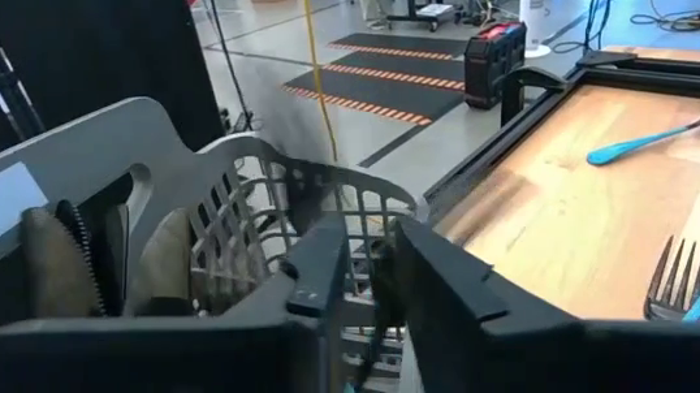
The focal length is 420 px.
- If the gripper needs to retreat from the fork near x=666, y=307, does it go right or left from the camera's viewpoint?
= left
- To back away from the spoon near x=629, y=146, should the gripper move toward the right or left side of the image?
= left
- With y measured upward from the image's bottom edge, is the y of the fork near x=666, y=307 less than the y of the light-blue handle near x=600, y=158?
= yes
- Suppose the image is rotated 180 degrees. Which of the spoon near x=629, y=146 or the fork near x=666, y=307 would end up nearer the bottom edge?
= the spoon
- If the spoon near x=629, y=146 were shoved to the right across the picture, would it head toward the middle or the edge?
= the edge
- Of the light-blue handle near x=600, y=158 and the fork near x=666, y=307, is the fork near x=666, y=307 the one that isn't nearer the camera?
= no
